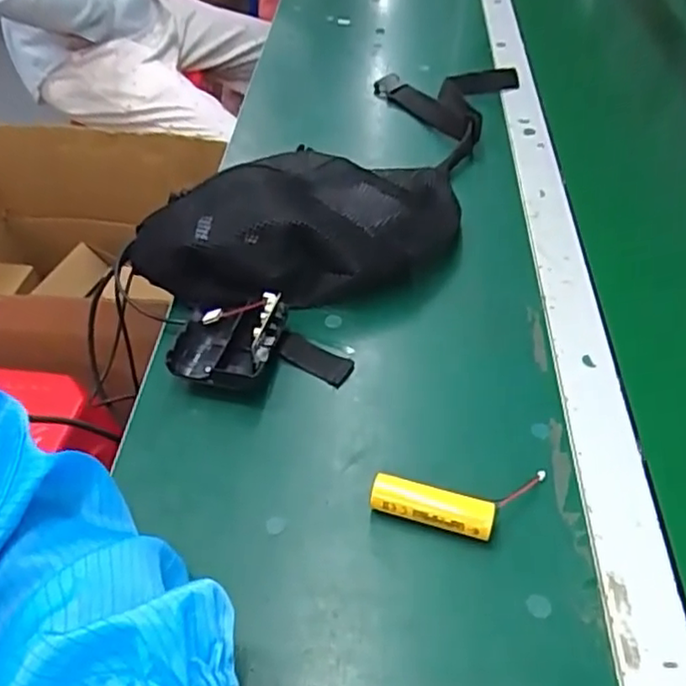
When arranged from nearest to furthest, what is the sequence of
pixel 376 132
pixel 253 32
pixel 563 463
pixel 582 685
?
pixel 582 685
pixel 563 463
pixel 376 132
pixel 253 32

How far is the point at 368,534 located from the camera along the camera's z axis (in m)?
0.396

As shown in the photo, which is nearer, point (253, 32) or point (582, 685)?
point (582, 685)

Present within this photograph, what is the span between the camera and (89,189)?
1.244m

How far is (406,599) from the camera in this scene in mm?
368

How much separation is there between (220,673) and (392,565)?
0.429ft

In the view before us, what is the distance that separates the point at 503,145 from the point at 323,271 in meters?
0.294

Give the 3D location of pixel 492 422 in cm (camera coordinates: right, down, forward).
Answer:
(10.1, 5.4, 44.9)

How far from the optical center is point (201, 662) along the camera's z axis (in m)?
0.273

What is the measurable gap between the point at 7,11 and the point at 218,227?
981mm

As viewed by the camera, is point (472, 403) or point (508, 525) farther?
point (472, 403)

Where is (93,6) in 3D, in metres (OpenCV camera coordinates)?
(-0.470, -0.635, 1.248)

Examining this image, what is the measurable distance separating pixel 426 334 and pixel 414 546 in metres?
0.179

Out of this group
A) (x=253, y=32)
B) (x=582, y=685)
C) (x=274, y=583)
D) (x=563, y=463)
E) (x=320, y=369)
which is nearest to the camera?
(x=582, y=685)

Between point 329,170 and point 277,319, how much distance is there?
0.144 m

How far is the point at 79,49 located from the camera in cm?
126.1

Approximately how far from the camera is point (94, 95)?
51.09 inches

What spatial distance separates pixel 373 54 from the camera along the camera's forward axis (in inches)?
34.40

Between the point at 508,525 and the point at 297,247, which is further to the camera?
the point at 297,247

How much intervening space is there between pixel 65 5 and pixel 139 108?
0.212m

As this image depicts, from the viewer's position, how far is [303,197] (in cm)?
52.0

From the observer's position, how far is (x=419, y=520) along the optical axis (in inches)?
15.42

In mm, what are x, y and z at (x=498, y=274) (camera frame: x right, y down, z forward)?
(128, -57, 547)
